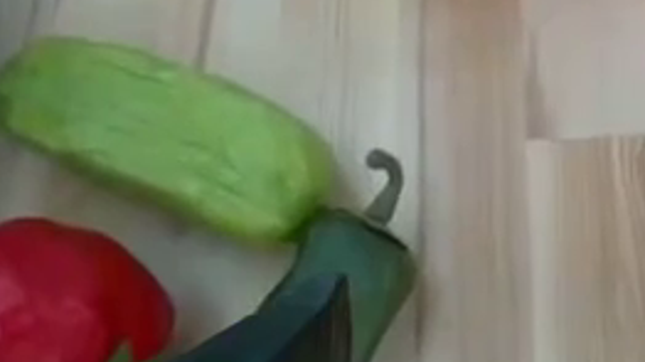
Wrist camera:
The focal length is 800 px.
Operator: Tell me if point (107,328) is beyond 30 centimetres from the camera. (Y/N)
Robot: N.
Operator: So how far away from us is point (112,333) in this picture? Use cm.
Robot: Approximately 21.3 centimetres.
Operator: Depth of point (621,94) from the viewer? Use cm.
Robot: Approximately 24.6 centimetres.
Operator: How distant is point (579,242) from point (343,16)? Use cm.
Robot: Approximately 11.8 centimetres.
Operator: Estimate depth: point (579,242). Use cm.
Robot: Approximately 23.2 centimetres.
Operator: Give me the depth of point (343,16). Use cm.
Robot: Approximately 28.7 centimetres.
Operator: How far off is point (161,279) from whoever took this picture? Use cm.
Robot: Approximately 26.6 centimetres.
